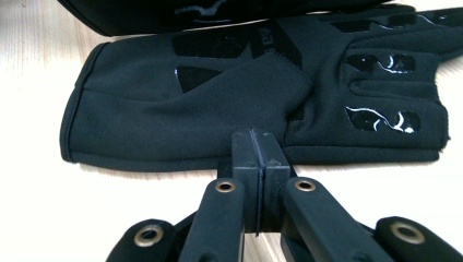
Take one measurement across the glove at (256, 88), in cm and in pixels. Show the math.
True span: about 20.7 cm
Edges: (71, 96), (434, 82)
Apparent span = sqrt((434 - 71)^2 + (96 - 82)^2) = 363 px
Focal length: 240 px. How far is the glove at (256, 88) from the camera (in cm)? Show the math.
Depth = focal length * true span / apparent span = 240 * 20.7 / 363 = 13.7 cm
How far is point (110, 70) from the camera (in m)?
0.16
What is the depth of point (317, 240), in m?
0.05
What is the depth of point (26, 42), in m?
0.18
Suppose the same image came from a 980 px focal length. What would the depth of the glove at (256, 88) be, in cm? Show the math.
Depth = focal length * true span / apparent span = 980 * 20.7 / 363 = 55.9 cm
